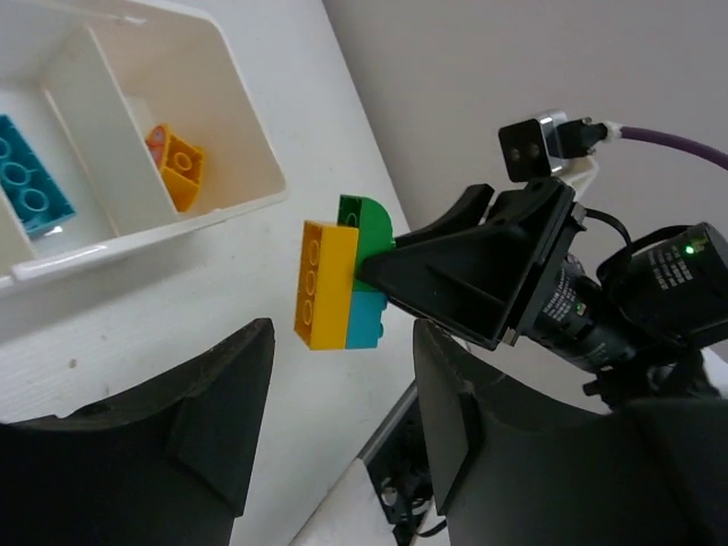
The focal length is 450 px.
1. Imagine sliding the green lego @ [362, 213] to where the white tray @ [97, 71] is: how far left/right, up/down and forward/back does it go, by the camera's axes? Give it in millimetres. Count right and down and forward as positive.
[-159, -91, 39]
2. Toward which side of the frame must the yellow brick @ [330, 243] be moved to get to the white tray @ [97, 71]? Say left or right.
left
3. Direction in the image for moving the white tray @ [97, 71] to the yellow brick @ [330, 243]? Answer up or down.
down
